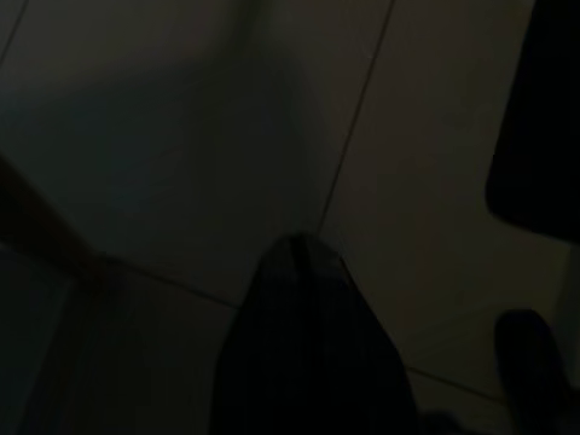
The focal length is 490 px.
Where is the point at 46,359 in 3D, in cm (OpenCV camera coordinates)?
(-28.2, 16.5, 55.1)

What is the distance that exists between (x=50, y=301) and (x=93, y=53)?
432 millimetres

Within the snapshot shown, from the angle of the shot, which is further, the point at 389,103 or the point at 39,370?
the point at 389,103

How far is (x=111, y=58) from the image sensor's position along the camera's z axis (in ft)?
2.51

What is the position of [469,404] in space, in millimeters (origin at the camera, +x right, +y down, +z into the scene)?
(227, 237, 638)

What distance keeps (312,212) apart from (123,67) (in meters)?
0.39

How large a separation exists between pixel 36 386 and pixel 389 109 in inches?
22.67

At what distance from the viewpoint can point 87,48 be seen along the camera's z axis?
2.510ft

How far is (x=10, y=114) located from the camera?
755mm

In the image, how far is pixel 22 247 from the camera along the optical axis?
14.68 inches

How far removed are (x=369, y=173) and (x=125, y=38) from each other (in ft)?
1.49

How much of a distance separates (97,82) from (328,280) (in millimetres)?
781

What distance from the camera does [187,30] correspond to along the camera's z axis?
0.77 meters

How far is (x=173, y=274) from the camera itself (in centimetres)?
67.9

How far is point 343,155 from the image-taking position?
687 millimetres

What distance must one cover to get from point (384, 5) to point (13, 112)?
61.3 cm

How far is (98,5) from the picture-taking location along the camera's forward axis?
2.530 feet

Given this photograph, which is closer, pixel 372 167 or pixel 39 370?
pixel 39 370

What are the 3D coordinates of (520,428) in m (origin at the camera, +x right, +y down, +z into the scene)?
(0.286, 0.262, 0.630)

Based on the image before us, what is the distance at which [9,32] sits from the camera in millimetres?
770

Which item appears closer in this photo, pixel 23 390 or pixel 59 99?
pixel 23 390
